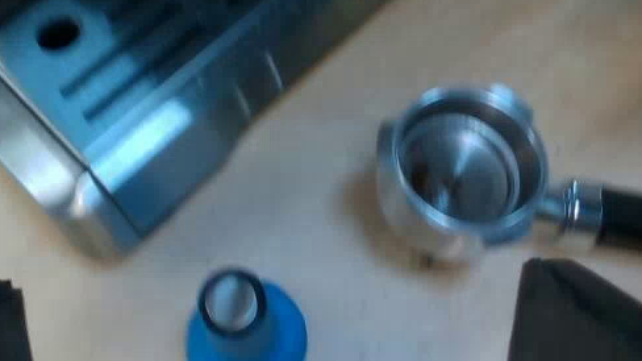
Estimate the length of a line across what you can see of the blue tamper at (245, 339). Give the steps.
Actual span ≈ 5.0 cm
Endpoints: (190, 320), (303, 359)
Span in the image = √((303 - 190)² + (359 - 320)²) = 120 px
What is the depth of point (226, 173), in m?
0.374
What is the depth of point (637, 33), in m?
0.389
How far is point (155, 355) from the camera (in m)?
0.342
